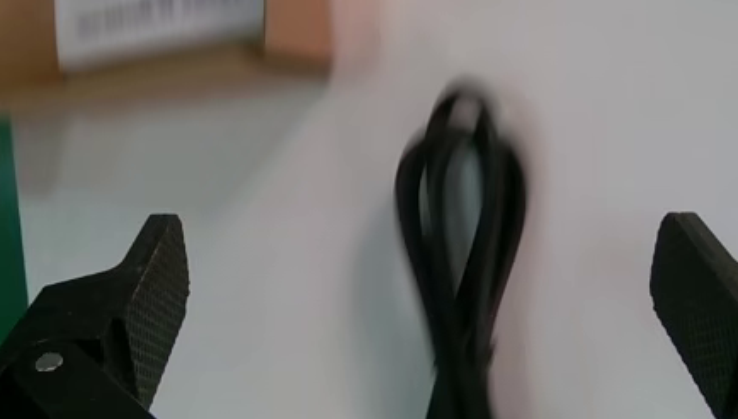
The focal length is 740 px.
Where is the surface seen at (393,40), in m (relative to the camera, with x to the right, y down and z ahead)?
(0.010, -0.066, 0.288)

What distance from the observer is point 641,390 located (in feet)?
0.869

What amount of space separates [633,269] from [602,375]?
0.042 meters

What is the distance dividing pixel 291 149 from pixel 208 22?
70mm

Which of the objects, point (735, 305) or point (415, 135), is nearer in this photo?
point (735, 305)

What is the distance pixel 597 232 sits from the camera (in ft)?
0.861

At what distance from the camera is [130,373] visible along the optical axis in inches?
4.94

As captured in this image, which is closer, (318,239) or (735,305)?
(735,305)

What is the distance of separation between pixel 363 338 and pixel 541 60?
0.140m

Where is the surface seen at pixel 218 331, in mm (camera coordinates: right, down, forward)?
(-74, 60, 366)

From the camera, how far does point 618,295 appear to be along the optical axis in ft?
0.863

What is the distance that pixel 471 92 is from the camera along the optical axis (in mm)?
272

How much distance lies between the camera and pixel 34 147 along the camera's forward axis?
41.3cm

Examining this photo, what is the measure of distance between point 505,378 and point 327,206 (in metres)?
0.102

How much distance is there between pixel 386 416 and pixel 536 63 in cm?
16.4

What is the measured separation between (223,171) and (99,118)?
0.281 feet

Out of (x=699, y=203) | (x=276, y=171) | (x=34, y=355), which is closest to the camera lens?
(x=34, y=355)

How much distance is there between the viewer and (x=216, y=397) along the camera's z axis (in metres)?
0.375

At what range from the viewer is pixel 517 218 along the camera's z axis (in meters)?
0.258

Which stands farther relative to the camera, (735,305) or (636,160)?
(636,160)

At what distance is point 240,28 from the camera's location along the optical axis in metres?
0.324

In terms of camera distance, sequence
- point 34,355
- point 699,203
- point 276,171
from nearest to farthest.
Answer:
point 34,355 < point 699,203 < point 276,171

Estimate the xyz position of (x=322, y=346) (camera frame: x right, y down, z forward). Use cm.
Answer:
(-2.1, 6.1, 33.5)
